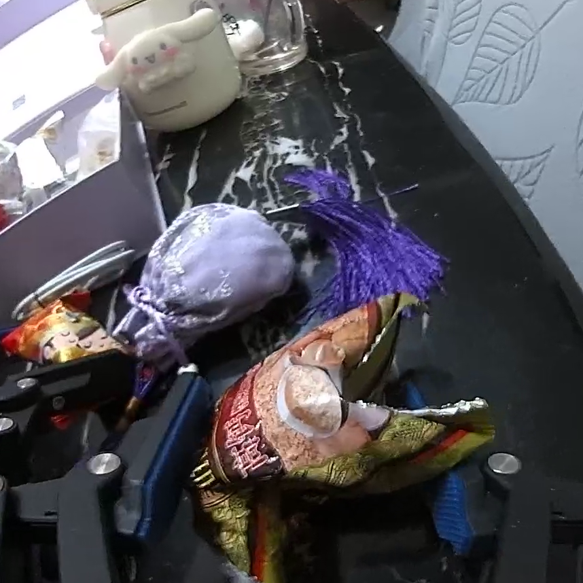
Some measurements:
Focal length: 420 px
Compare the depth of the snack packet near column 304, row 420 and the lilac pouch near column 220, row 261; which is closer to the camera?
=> the snack packet
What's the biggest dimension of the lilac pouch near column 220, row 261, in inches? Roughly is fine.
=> approximately 3 in
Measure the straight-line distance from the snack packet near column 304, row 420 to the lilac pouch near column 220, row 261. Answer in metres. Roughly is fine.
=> approximately 0.09 m
